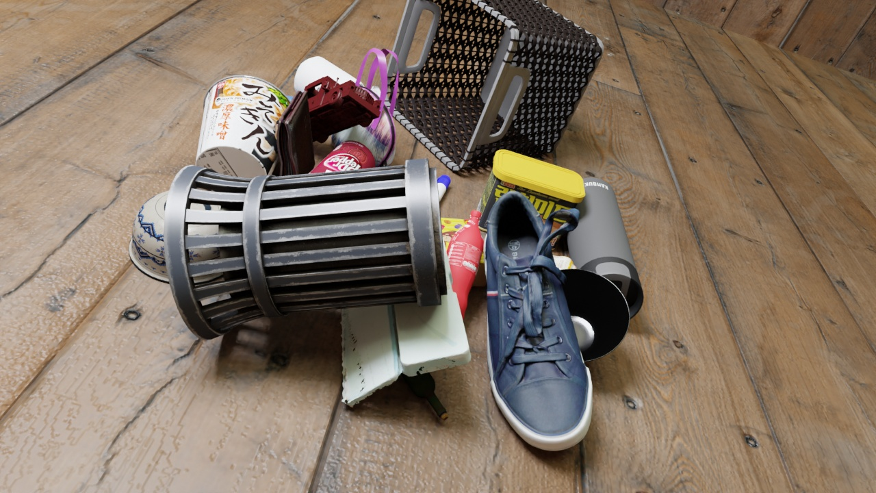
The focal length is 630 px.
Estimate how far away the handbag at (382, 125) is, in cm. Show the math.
Edges: (377, 48), (338, 146)
Real span across the view ≈ 15.4 cm
Span in pixels = √((377 − 338)² + (146 − 48)²) = 105 px
Depth = focal length × real span / span in pixels = 630 × 15.4 / 105 = 92.4 cm
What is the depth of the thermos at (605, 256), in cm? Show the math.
Edges: (590, 177), (630, 317)
Real span across the view ≈ 20.5 cm
Span in pixels = √((630 − 590)² + (317 − 177)²) = 146 px
Depth = focal length × real span / span in pixels = 630 × 20.5 / 146 = 88.5 cm
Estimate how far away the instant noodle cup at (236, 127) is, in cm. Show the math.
Edges: (253, 76), (230, 176)
Real span across the view ≈ 13.1 cm
Span in pixels = √((253 − 230)² + (176 − 76)²) = 103 px
Depth = focal length × real span / span in pixels = 630 × 13.1 / 103 = 80.1 cm
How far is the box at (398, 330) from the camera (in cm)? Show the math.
Edges: (446, 255), (343, 402)
Real span across the view ≈ 18.7 cm
Span in pixels = √((446 − 343)² + (402 − 255)²) = 179 px
Depth = focal length × real span / span in pixels = 630 × 18.7 / 179 = 65.8 cm
